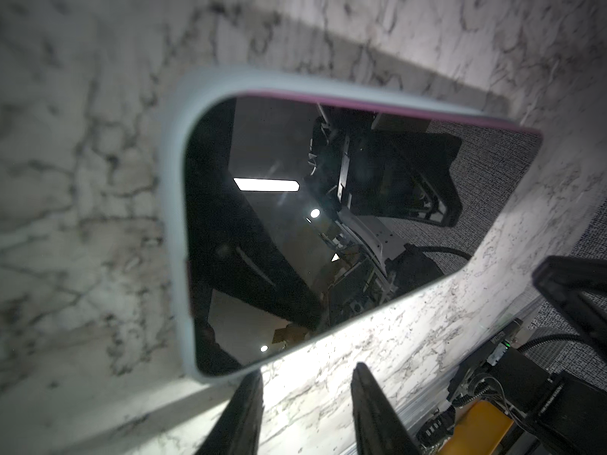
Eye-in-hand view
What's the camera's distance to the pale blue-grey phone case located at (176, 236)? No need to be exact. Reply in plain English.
Roughly 56 millimetres.
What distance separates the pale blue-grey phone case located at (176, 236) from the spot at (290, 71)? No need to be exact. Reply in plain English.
roughly 42 millimetres
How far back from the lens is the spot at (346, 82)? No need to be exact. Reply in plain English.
Looks like 67 millimetres.
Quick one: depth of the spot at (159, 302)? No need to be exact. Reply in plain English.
Roughly 62 millimetres.
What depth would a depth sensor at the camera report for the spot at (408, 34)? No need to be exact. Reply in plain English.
The camera is 71 millimetres from the spot at (408, 34).
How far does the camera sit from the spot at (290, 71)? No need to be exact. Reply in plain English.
Around 57 millimetres.
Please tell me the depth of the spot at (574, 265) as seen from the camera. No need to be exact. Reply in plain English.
Looks like 119 millimetres.
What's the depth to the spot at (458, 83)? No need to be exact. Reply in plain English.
It's about 91 millimetres away.
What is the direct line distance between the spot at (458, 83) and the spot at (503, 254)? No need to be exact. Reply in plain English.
~186 millimetres
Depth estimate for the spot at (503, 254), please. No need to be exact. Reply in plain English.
218 millimetres from the camera.
